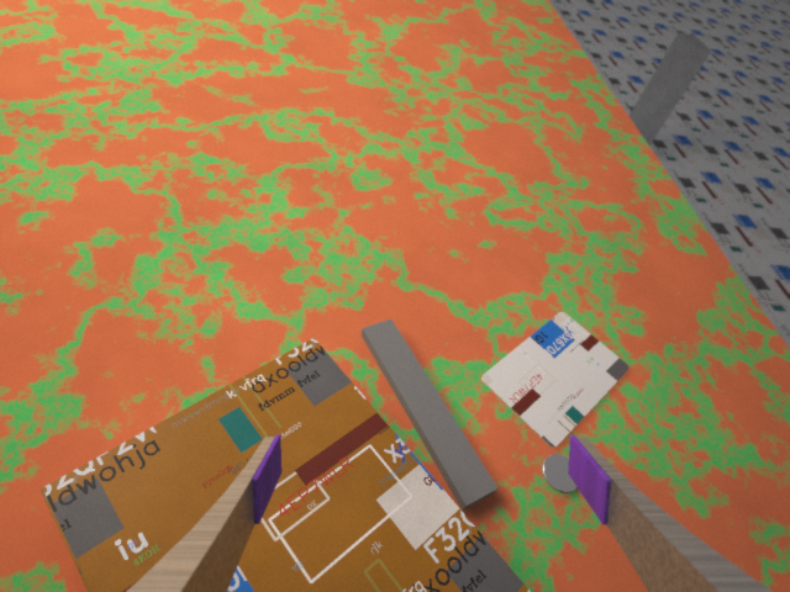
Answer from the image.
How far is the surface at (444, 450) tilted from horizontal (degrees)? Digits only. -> 0
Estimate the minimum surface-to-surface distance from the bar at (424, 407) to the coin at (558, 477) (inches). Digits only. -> 1.2
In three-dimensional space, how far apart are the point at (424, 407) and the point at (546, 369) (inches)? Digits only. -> 3.4
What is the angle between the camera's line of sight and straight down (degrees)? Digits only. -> 41
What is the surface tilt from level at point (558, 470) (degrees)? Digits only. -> 0
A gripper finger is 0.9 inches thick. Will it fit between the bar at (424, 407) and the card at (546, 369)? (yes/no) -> yes
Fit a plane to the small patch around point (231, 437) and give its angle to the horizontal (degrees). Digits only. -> 0
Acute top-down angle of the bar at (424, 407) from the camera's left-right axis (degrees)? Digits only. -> 61
